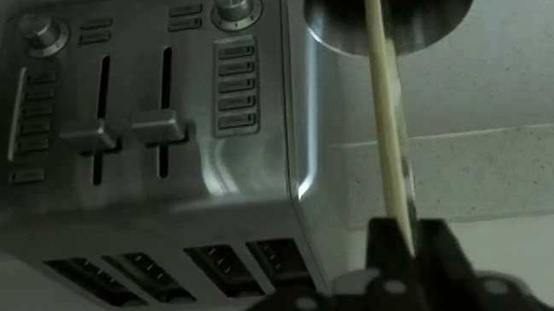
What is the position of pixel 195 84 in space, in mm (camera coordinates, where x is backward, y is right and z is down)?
(-431, -56, -48)

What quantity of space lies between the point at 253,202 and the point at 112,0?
0.671 feet

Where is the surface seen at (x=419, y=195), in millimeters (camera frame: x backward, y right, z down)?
(-670, 154, 43)

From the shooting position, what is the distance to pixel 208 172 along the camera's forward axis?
400 mm

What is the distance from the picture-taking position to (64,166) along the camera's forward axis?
1.384 feet

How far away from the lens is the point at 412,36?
12.35 inches

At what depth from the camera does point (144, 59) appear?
0.45m

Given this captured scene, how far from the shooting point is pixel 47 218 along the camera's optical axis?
41.3 centimetres

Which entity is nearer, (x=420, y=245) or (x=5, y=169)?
(x=420, y=245)

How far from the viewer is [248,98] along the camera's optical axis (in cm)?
41.8

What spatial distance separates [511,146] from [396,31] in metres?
0.41

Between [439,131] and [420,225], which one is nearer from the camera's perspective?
[420,225]

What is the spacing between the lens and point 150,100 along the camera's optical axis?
0.43m

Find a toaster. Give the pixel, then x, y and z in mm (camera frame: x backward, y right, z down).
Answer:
(141, 135), at (-403, -87, -13)

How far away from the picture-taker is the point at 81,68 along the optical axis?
45.5 centimetres

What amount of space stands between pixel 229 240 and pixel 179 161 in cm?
7.0

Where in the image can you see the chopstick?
[383, 85]

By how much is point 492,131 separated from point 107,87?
0.43 metres
